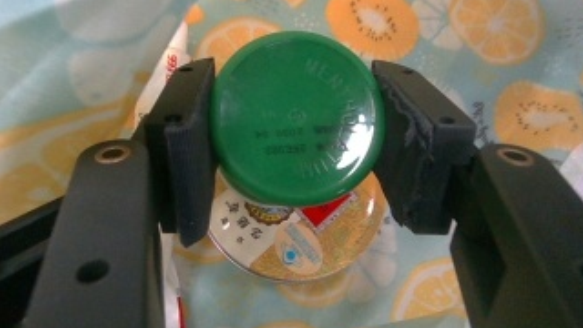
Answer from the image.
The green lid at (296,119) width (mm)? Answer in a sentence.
The estimated width of the green lid at (296,119) is 43 mm.

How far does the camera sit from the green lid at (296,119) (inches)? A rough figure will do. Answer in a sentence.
The camera is separated from the green lid at (296,119) by 4 in.

